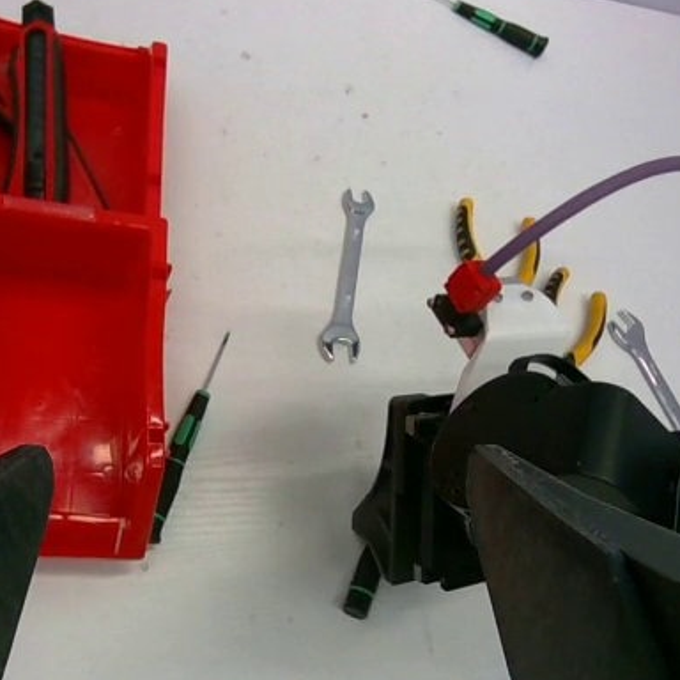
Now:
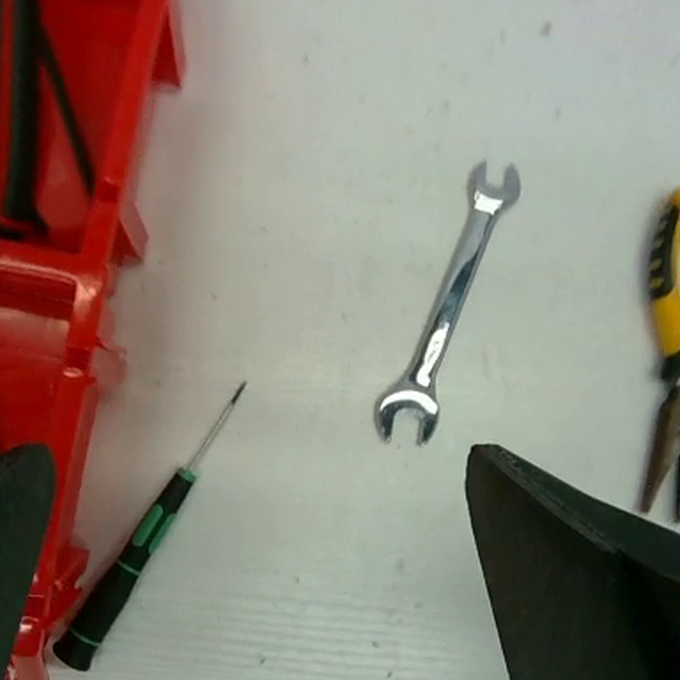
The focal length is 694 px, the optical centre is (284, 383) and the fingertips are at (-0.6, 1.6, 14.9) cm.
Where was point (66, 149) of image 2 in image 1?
[87, 183]
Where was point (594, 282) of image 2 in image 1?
[429, 256]
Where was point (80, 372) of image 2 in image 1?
[162, 284]
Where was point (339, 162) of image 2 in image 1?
[260, 192]
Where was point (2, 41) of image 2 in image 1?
[46, 104]
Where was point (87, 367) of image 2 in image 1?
[166, 282]
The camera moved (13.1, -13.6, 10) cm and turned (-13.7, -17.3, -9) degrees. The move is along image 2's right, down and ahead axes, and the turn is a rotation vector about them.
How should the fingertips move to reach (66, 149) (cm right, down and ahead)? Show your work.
Same point in image 1: (87, 183)
Lens distortion: small
With the camera's turn undone = (87, 183) rotated by (13.7, 17.3, 9) degrees = (342, -19)
Disparity in x = 342 − 66 = 276 px
Pixels from centre = 342 − 284 = 58 px
Depth = (focal length × move right − pixels from centre × move ahead) ÷ disparity = (694 × 13.1 − 58 × 10) ÷ 276 = (9091.4 − 580) ÷ 276 = 8511.4 ÷ 276 = 30.8 cm
Right of the camera = (x − centre x) × depth ÷ focal length = (66 − 284) × 30.8 ÷ 694 = -9.7 cm
Down from the camera = (y − centre y) × depth ÷ focal length = (149 − 383) × 30.8 ÷ 694 = -10.4 cm
Offset = (right, down, depth) − fingertips = (-9.7, -10.4, 30.8) − (-0.6, 1.6, 14.9) = (-9.1, -12.0, 15.9) cm
If I closed now, would that point be between the fingertips? no
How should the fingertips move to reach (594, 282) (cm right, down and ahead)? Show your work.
Same point in image 1: (429, 256)
Lens distortion: small
With the camera's turn undone = (429, 256) rotated by (13.7, 17.3, 9) degrees = (731, 92)
Disparity in y = 92 − 282 = -190 px
Pixels from centre = 92 − 383 = -291 px
Depth = (focal length × move down − pixels from centre × move ahead) ÷ disparity = (694 × (-13.6) − (-291) × 10) ÷ (-190) = (-9438.4 − (-2910)) ÷ (-190) = -6528.4 ÷ (-190) = 34.4 cm
Right of the camera = (x − centre x) × depth ÷ focal length = (594 − 284) × 34.4 ÷ 694 = 15.4 cm
Down from the camera = (y − centre y) × depth ÷ focal length = (282 − 383) × 34.4 ÷ 694 = -5.0 cm
Offset = (right, down, depth) − fingertips = (15.4, -5.0, 34.4) − (-0.6, 1.6, 14.9) = (16.0, -6.6, 19.5) cm
If I closed now, would that point be between the fingertips? no
